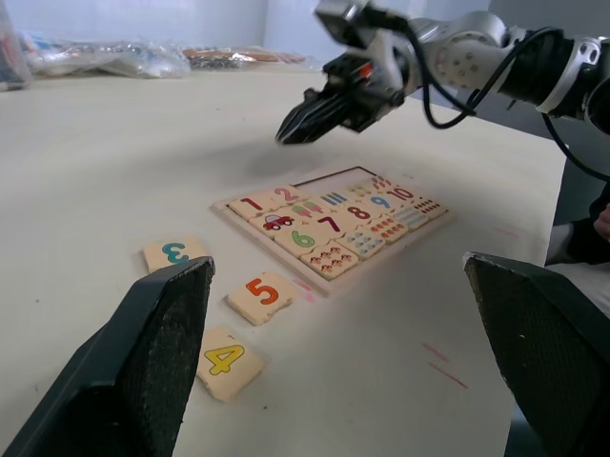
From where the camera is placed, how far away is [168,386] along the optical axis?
2.76 inches

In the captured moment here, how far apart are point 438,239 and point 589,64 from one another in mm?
187

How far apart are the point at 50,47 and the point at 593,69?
0.63 m

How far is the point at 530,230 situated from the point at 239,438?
341mm

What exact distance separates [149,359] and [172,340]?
0.033 ft

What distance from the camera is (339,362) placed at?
196mm

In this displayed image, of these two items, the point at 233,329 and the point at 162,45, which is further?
the point at 162,45

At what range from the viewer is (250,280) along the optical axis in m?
0.24

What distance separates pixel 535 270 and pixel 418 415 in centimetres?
12.5

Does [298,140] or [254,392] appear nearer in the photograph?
[254,392]

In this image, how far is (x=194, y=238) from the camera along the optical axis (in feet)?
0.86

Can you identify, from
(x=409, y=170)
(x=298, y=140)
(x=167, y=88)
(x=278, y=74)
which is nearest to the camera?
(x=298, y=140)

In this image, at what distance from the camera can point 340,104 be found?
32.4 centimetres

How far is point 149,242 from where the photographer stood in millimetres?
250

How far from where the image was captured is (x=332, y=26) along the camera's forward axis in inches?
11.52

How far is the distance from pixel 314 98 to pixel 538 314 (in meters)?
0.29

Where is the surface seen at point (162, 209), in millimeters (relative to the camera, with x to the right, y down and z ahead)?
(-107, -13, 285)

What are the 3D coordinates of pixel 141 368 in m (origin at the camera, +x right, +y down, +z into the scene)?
(-0.026, 0.023, 0.060)

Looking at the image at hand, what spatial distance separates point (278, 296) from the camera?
225mm

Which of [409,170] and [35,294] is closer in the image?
[35,294]

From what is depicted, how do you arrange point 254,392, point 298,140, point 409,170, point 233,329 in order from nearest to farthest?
point 254,392
point 233,329
point 298,140
point 409,170

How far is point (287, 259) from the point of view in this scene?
10.15 inches

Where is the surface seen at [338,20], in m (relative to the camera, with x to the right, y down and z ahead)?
(0.026, -0.155, 0.281)
